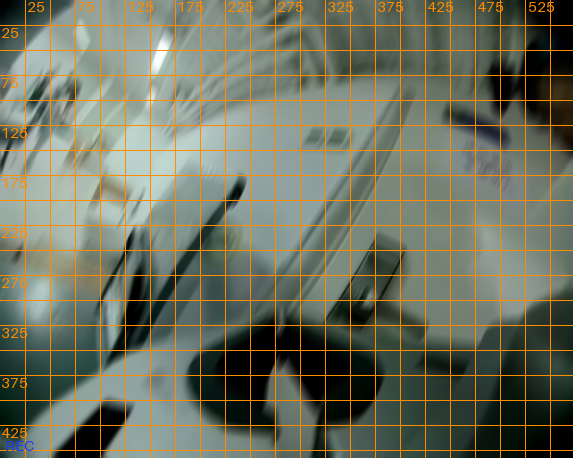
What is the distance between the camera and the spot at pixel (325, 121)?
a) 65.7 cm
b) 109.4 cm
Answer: a)
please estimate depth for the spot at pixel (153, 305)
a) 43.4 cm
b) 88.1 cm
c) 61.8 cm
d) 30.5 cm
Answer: d)
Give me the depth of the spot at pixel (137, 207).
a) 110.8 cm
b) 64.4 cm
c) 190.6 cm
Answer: c)
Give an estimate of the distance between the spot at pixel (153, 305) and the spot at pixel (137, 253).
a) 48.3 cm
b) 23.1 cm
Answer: b)
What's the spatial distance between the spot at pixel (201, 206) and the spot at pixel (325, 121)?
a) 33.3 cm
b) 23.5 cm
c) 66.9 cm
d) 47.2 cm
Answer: c)
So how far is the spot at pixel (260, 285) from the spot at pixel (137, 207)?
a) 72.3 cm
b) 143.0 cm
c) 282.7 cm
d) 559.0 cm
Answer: c)
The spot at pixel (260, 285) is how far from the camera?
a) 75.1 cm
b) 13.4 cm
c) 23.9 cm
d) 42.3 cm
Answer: d)
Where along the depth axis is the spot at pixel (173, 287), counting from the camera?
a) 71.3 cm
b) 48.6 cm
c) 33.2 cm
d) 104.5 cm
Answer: c)
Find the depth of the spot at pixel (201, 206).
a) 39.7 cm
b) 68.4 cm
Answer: a)
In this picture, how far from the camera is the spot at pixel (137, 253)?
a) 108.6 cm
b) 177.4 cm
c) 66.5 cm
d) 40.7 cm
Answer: d)
